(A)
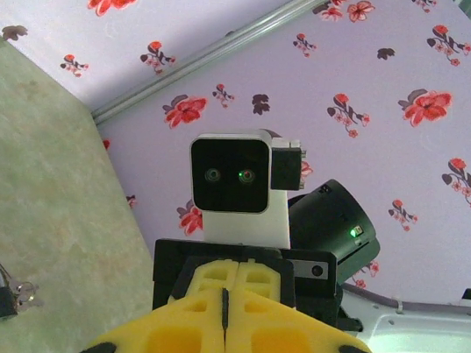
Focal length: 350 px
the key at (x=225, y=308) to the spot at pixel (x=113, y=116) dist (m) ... 0.900
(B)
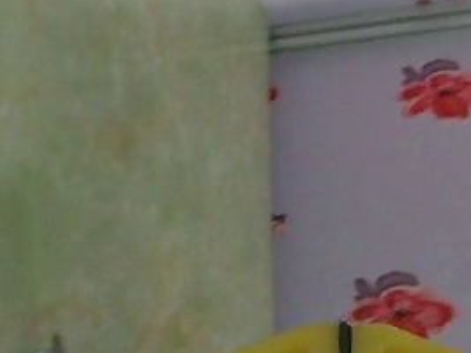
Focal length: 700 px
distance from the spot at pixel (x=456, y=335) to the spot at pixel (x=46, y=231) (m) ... 0.545
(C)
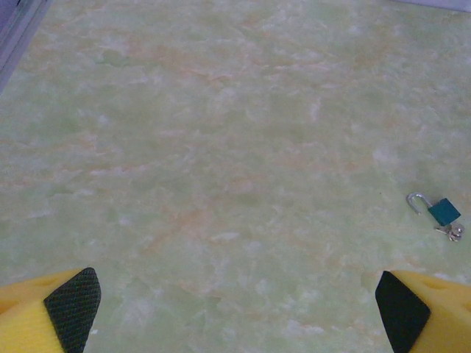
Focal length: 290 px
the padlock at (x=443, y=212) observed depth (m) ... 0.327
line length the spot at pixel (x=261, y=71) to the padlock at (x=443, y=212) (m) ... 0.284
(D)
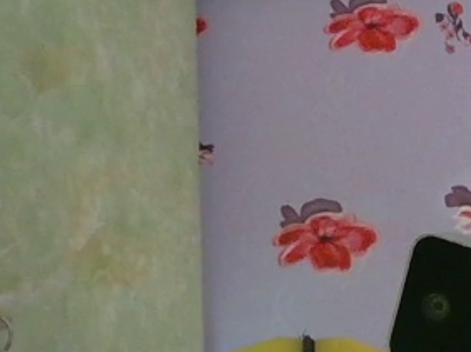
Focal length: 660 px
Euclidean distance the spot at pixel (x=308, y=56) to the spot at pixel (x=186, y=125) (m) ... 0.204
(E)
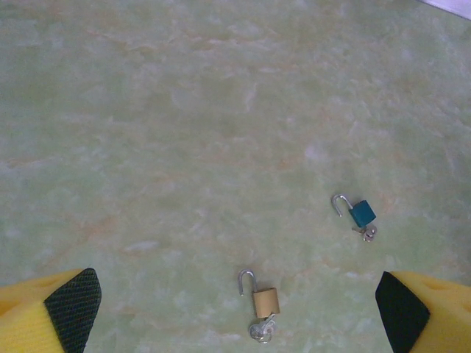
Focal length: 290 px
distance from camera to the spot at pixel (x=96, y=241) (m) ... 0.265
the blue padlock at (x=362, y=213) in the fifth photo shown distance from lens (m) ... 0.342
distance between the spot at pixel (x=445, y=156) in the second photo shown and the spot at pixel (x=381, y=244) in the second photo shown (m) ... 0.132
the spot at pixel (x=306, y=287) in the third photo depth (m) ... 0.292
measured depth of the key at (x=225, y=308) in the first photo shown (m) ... 0.078
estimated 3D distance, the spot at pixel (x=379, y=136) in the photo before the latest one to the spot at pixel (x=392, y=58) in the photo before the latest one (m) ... 0.101
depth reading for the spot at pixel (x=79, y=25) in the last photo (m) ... 0.306
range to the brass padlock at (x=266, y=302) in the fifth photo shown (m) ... 0.288
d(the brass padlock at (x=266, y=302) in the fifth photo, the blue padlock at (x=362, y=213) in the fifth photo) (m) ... 0.155
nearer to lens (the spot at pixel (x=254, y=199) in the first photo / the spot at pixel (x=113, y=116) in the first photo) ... spot at pixel (x=254, y=199) in the first photo
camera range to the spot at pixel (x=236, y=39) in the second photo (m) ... 0.729
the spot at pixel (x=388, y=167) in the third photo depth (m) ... 0.355
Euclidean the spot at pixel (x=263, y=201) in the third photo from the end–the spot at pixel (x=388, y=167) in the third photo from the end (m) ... 0.164
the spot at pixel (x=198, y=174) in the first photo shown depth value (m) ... 0.181
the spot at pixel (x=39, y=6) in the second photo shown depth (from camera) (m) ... 0.356
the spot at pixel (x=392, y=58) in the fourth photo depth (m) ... 0.797
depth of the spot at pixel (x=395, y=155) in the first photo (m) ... 0.795
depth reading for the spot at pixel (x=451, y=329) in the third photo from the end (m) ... 0.064
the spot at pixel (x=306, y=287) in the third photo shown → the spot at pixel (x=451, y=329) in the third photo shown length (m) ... 0.242
